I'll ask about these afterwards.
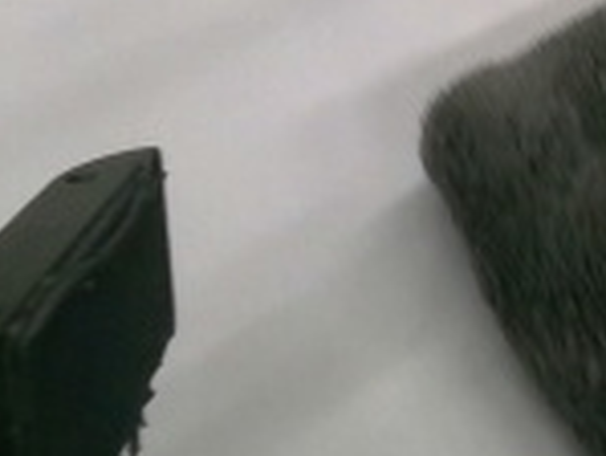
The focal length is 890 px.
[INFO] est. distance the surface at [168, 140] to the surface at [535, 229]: 7 cm
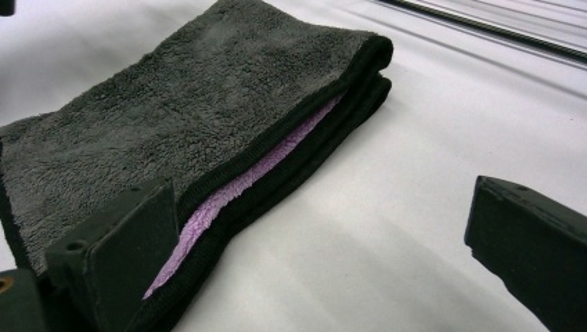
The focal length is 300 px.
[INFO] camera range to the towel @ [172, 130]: 16 cm
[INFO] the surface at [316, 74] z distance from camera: 16 cm
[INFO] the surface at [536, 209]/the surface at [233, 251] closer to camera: The surface at [536, 209]
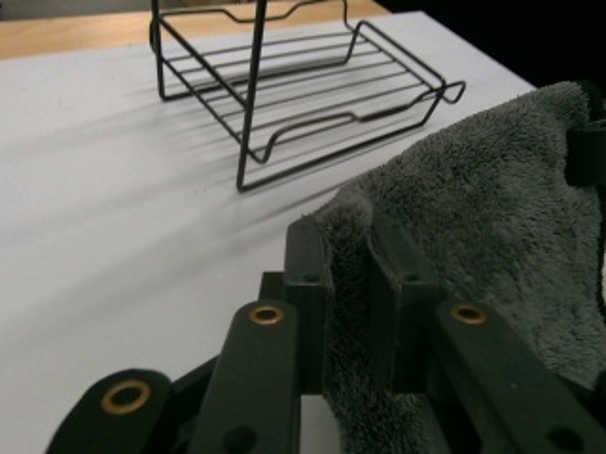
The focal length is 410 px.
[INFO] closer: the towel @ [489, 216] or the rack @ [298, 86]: The towel
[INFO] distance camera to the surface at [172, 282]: 21 cm
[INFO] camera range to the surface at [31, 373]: 17 cm
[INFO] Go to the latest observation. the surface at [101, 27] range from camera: 39 cm
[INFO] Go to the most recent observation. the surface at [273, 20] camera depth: 46 cm
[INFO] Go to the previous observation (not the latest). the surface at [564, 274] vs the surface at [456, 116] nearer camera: The surface at [564, 274]
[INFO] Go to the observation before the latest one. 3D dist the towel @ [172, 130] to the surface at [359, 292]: 12 cm
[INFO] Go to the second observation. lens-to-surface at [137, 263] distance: 7 cm
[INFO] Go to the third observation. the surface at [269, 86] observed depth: 35 cm
